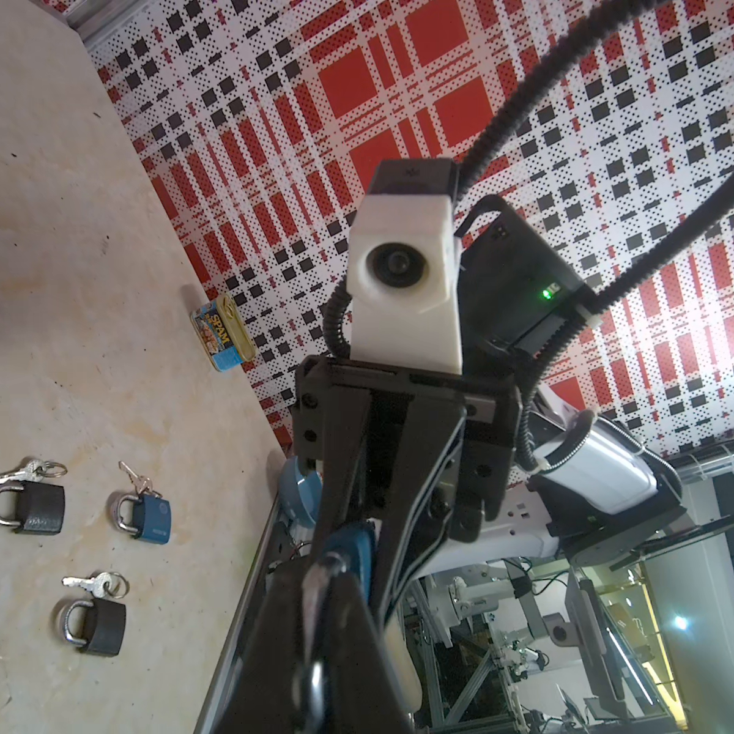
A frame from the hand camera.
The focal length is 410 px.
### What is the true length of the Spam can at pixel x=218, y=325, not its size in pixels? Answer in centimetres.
Approx. 9.6 centimeters

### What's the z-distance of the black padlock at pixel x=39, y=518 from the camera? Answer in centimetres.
Approx. 28.0 centimeters

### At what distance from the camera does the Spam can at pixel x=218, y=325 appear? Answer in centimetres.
Approx. 60.1 centimeters

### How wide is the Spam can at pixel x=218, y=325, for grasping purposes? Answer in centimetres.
Approx. 6.6 centimeters

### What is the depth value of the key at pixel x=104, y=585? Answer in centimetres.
Approx. 31.8 centimeters

